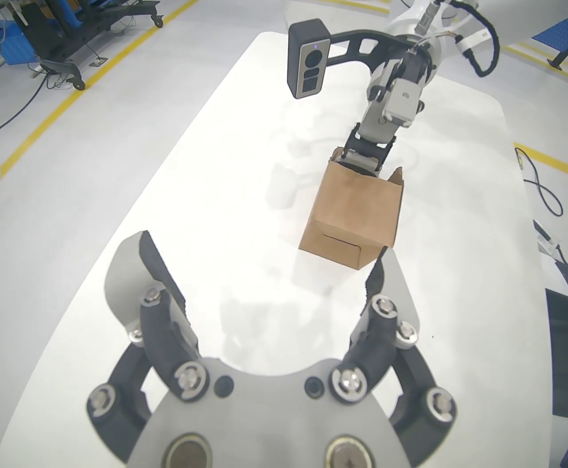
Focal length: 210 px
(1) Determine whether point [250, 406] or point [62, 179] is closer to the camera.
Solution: Point [250, 406].
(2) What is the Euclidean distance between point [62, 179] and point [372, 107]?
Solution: 58.8 inches.
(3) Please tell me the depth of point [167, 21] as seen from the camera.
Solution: 70.6 inches.
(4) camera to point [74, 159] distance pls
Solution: 43.9 inches.
